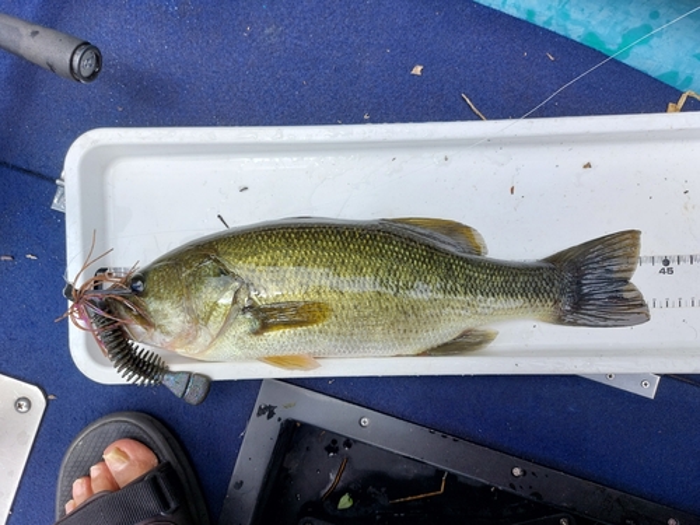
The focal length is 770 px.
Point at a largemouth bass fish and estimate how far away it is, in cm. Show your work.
Location: (367, 290)
Endpoints: (107, 298), (627, 282)
Apparent size = √((627 - 107)² + (298 - 282)²) = 520 px
Actual size ≈ 39.2 cm
Depth = focal length · actual size / apparent size = 770 · 39.2 / 520 = 58.0 cm
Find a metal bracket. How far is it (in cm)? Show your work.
Location: (629, 382)
Endpoints: (581, 375), (657, 387)
Apparent size = √((657 - 581)² + (387 - 375)²) = 77 px
Actual size ≈ 7.0 cm
Depth = focal length · actual size / apparent size = 770 · 7.0 / 77 = 70.0 cm
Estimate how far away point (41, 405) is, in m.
0.74
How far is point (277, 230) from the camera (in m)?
0.58
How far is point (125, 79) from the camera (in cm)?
74.5
